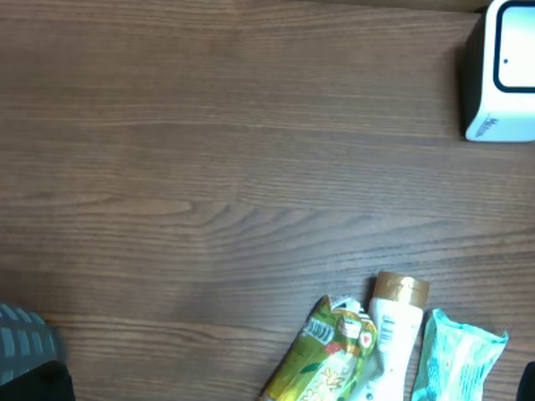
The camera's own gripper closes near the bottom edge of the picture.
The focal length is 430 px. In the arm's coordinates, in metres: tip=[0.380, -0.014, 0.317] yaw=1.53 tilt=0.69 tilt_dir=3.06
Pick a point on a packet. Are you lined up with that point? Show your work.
Packet: at (309, 387)
Spot straight below the gripper: (274, 349)
Gap right in the image ≈ 0.031 m
Gap up in the image ≈ -0.031 m
Image right, in the arm's axes = (cos(yaw), sin(yaw)) = (cos(1.53), sin(1.53)) = (0.041, 0.999)
Image up, in the arm's axes = (-sin(yaw), cos(yaw)) = (-0.999, 0.041)
Move = gap right × image right + gap up × image up = 0.031 × (0.041, 0.999) + (-0.031) × (-0.999, 0.041) = (0.032, 0.030) m
Goal = tip + move = (0.380, -0.014) + (0.032, 0.030) = (0.412, 0.016) m
Length of the move = √(0.032² + 0.030²) = 0.044 m
Lined up (within 0.02 m)? 0.044 ≥ 0.02, so no
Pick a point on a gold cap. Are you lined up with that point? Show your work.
Gold cap: at (399, 288)
Spot straight below the gripper: (274, 349)
Gap right in the image ≈ 0.110 m
Gap up in the image ≈ 0.055 m
Image right, in the arm's axes = (cos(yaw), sin(yaw)) = (cos(1.53), sin(1.53)) = (0.041, 0.999)
Image up, in the arm's axes = (-sin(yaw), cos(yaw)) = (-0.999, 0.041)
Move = gap right × image right + gap up × image up = 0.110 × (0.041, 0.999) + 0.055 × (-0.999, 0.041) = (-0.050, 0.112) m
Goal = tip + move = (0.380, -0.014) + (-0.050, 0.112) = (0.330, 0.098) m
Length of the move = √((-0.050)² + 0.112²) = 0.123 m
Lined up (within 0.02 m)? 0.123 ≥ 0.02, so no
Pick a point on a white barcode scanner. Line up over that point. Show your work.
White barcode scanner: at (518, 56)
Spot straight below the gripper: (274, 349)
Gap right in the image ≈ 0.227 m
Gap up in the image ≈ 0.273 m
Image right, in the arm's axes = (cos(yaw), sin(yaw)) = (cos(1.53), sin(1.53)) = (0.041, 0.999)
Image up, in the arm's axes = (-sin(yaw), cos(yaw)) = (-0.999, 0.041)
Move = gap right × image right + gap up × image up = 0.227 × (0.041, 0.999) + 0.273 × (-0.999, 0.041) = (-0.263, 0.238) m
Goal = tip + move = (0.380, -0.014) + (-0.263, 0.238) = (0.117, 0.224) m
Length of the move = √((-0.263)² + 0.238²) = 0.355 m
Lined up to begin with (within 0.02 m)? 0.355 ≥ 0.02, so no
